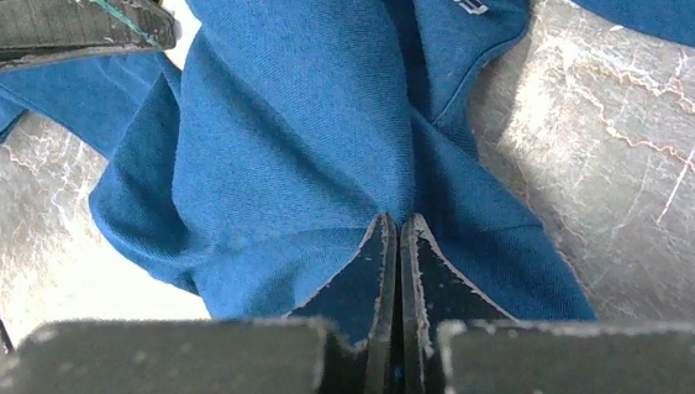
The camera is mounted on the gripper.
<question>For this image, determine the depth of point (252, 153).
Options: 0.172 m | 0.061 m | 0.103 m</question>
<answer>0.172 m</answer>
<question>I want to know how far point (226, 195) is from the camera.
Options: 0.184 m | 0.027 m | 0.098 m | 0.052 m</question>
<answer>0.184 m</answer>
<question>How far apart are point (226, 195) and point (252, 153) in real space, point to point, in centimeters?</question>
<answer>2.0 cm</answer>
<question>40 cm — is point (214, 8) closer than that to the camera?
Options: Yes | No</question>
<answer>Yes</answer>
